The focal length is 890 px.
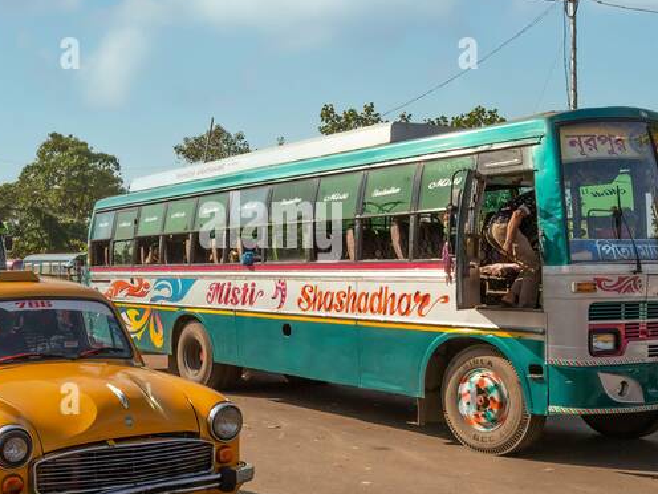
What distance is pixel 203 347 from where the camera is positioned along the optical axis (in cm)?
1419

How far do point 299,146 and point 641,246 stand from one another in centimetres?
543

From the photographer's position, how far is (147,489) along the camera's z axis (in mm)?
5040

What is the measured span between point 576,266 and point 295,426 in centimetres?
417

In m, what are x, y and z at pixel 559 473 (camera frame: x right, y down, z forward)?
(2.19, 2.17, 8.58)

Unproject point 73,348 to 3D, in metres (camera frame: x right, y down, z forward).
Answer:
(-1.84, 0.73, 6.23)

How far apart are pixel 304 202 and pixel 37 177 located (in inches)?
1880

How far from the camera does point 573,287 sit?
852cm

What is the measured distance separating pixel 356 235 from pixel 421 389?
2251 millimetres

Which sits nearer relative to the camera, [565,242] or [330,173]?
[565,242]

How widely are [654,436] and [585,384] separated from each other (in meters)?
2.73

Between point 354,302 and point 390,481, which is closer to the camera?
point 390,481

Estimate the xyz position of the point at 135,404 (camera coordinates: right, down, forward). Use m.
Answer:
(-1.16, 0.94, 5.23)

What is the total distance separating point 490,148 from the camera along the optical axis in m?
9.45

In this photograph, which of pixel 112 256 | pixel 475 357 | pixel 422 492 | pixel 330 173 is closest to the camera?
pixel 422 492

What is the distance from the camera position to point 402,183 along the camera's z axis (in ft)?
34.6

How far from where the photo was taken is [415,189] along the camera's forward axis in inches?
406

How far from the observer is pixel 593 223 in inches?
344

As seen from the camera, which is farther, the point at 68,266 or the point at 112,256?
the point at 68,266

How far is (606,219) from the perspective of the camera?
8799 millimetres

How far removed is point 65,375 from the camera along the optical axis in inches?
222

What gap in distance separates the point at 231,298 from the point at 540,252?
228 inches

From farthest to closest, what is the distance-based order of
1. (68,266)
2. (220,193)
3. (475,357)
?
(68,266), (220,193), (475,357)
